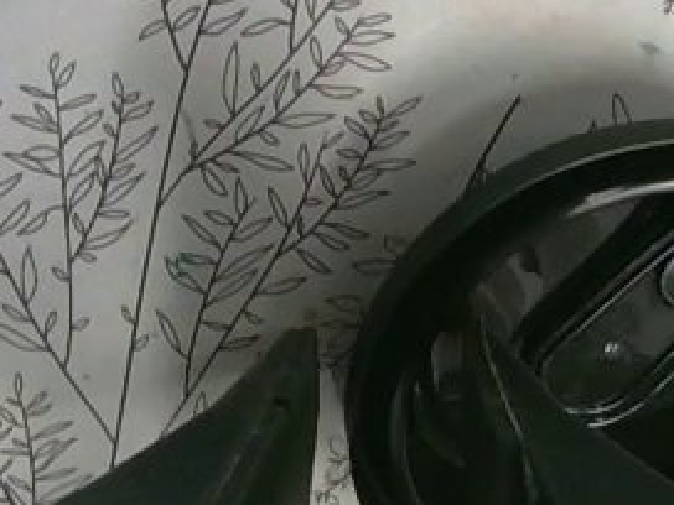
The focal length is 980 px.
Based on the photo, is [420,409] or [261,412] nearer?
[261,412]

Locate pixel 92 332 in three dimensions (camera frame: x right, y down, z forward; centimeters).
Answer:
(-3.6, 1.2, 14.7)

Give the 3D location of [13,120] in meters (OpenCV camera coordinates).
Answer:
(-0.042, -0.017, 0.130)

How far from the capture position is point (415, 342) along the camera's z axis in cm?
13.8

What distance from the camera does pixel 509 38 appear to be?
0.137 metres

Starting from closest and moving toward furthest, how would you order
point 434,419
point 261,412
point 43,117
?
point 261,412, point 43,117, point 434,419

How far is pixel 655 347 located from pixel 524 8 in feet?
0.194

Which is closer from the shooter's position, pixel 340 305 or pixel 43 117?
pixel 43 117

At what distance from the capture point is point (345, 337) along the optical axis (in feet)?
0.512

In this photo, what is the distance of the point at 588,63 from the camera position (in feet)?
0.463

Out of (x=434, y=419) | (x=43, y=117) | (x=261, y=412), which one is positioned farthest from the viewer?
(x=434, y=419)

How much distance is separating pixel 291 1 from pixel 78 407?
7.0 centimetres

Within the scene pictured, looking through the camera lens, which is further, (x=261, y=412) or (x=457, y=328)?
(x=457, y=328)

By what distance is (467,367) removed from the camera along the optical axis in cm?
13.0

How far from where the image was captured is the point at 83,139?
13.3 cm

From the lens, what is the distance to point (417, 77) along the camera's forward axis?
0.137 m

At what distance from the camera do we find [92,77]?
0.129 meters

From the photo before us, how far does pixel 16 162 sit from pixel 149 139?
0.058 feet

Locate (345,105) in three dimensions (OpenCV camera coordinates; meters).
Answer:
(0.001, -0.021, 0.137)

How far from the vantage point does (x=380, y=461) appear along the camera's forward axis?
0.486ft

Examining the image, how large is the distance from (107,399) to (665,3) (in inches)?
4.06

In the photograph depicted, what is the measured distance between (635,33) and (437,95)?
0.102 ft

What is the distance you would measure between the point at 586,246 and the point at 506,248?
0.019 m
